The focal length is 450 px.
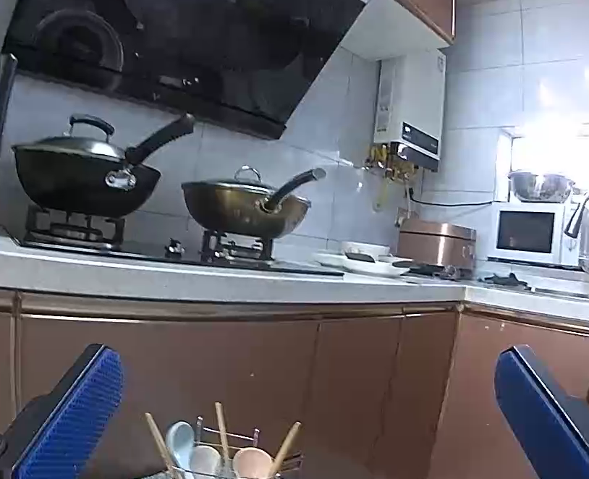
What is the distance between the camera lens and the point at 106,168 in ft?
2.383

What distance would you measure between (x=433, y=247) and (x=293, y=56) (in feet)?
3.033

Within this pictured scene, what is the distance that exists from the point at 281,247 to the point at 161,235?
0.446 metres

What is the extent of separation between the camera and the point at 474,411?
1.187m

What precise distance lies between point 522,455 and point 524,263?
0.833m

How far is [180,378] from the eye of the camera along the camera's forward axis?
67.8cm

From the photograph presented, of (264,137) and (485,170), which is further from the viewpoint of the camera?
(485,170)

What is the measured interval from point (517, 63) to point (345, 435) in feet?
5.643

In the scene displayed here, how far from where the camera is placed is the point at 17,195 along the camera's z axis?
3.115ft

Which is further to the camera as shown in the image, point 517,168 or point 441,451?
point 517,168

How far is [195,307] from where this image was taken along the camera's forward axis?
27.07 inches

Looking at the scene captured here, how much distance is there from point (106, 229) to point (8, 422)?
0.494 m

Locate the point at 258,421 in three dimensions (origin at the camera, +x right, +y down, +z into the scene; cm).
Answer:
(-6.9, 34.4, 79.2)

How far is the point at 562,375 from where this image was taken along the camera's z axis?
1.007 meters

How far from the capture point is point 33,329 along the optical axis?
1.697ft

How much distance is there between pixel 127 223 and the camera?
1.175m

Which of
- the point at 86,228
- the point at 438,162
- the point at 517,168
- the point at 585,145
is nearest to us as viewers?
the point at 86,228

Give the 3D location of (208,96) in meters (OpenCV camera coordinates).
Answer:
(-0.247, -0.402, 1.200)

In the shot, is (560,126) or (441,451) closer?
(441,451)

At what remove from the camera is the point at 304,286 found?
0.827 meters

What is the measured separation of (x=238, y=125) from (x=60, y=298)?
904mm

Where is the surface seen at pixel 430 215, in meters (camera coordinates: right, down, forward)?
(0.628, -0.109, 1.987)

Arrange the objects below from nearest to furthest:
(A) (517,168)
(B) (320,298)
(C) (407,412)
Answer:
(B) (320,298) < (C) (407,412) < (A) (517,168)
